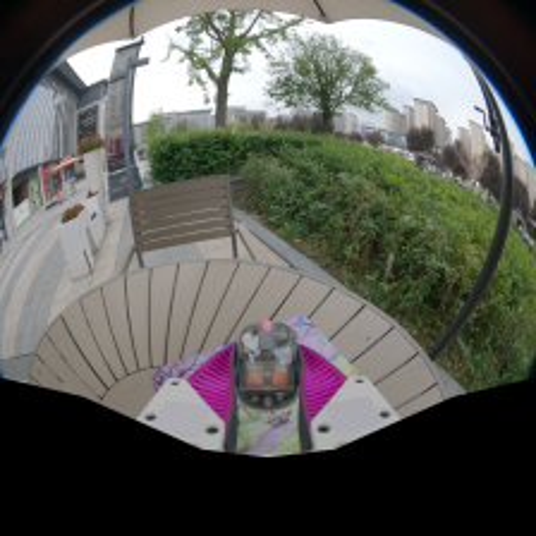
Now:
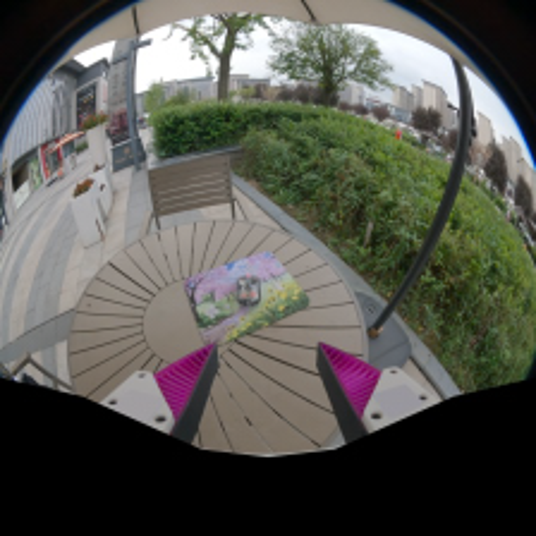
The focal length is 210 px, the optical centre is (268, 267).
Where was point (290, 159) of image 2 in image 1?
[295, 187]
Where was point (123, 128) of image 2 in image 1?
[120, 154]
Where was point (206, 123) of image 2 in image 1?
[204, 151]
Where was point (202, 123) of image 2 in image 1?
[199, 151]
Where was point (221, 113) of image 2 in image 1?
[219, 140]
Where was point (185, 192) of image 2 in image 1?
[174, 222]
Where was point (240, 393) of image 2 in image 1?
out of view
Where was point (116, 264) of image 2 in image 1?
[70, 320]
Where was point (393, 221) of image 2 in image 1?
[418, 249]
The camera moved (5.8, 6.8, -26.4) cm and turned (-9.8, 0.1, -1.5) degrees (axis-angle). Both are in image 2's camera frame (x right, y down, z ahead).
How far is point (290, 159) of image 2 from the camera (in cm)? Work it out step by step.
Match in image 1: (295, 187)
Lens distortion: too large to triangulate
Depth ≈ 231.5 cm
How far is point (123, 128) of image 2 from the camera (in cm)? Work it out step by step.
Match in image 1: (120, 154)
Lens distortion: too large to triangulate
Depth ≈ 327.7 cm
